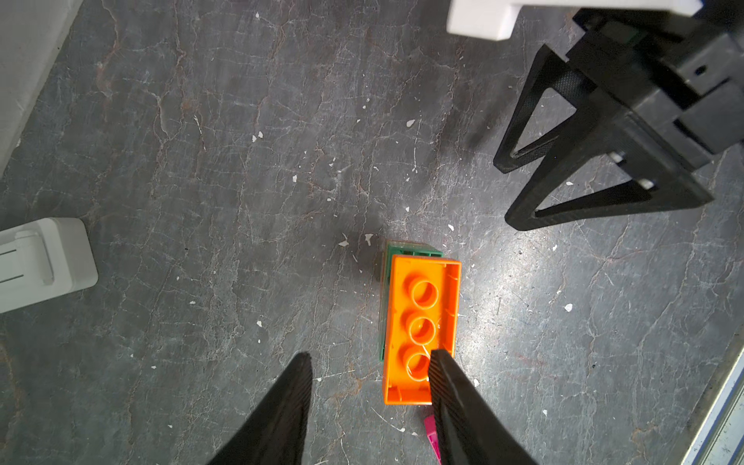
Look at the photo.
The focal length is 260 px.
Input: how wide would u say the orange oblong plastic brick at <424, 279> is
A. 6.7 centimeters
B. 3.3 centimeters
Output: B
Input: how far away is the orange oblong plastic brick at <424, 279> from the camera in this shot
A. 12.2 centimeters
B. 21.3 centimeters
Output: A
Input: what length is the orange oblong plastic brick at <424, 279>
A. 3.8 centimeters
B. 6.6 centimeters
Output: B
